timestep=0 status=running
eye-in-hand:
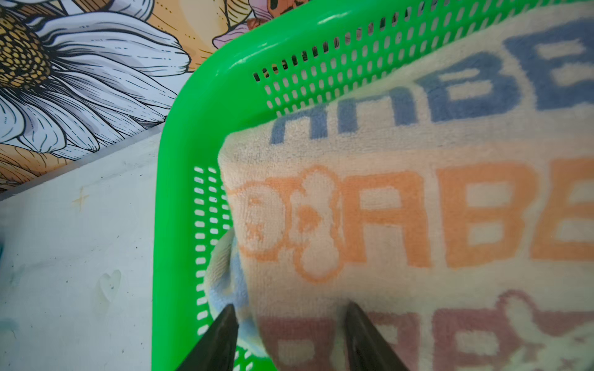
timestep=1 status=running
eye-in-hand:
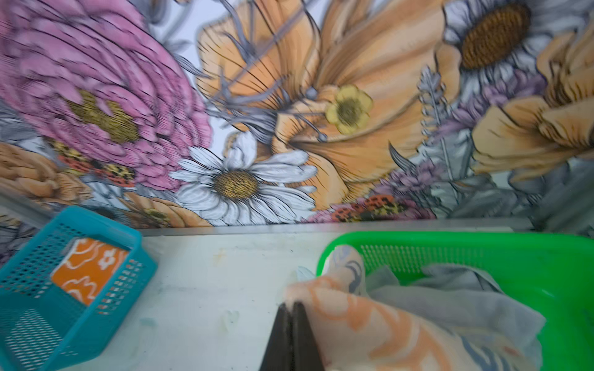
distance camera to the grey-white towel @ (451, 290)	30.2 cm
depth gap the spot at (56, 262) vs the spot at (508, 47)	34.9 cm
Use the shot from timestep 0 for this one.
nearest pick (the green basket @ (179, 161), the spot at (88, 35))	the green basket @ (179, 161)
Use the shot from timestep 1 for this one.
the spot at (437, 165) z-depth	32.5 cm
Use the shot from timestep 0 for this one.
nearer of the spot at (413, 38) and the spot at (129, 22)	the spot at (413, 38)
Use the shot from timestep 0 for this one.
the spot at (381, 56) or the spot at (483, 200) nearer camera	the spot at (483, 200)
